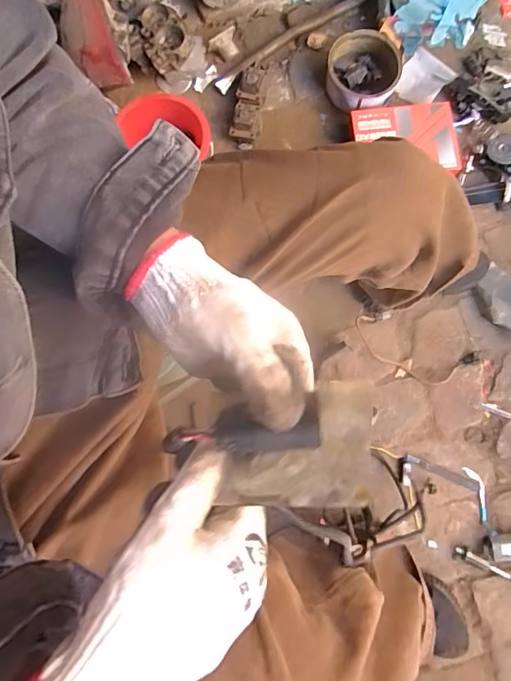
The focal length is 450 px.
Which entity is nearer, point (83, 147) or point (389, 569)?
point (83, 147)

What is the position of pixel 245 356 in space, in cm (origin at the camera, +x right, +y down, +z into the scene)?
(-0.3, 0.4, 26.3)

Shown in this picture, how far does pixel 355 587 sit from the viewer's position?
0.578 m

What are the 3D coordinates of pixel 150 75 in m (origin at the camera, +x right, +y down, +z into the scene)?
(-0.217, -0.549, 0.845)

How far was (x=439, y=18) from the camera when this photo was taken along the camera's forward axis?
0.786m

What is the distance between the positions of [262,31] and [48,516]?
3.160 ft

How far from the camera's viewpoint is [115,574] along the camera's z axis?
264 mm

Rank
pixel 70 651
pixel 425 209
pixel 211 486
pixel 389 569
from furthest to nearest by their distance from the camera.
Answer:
pixel 389 569 → pixel 425 209 → pixel 211 486 → pixel 70 651

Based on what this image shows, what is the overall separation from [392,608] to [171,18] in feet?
3.462

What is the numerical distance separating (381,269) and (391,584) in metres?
0.470

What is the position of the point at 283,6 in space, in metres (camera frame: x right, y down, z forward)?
(0.060, -0.769, 0.869)

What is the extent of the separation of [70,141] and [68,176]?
2.9 centimetres

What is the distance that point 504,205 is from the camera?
84.0 cm

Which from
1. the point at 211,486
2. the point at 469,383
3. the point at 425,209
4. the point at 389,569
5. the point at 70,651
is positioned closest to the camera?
the point at 70,651

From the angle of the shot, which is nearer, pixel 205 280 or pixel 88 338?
pixel 205 280

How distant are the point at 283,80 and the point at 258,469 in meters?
0.869

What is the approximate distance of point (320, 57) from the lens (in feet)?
2.835

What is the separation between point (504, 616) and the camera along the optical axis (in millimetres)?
864

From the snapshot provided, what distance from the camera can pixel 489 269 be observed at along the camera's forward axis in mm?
842

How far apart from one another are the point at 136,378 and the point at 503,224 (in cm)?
78.8

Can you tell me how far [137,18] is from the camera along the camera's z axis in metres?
0.814

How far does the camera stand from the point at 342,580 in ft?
1.925

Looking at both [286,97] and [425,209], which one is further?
[286,97]
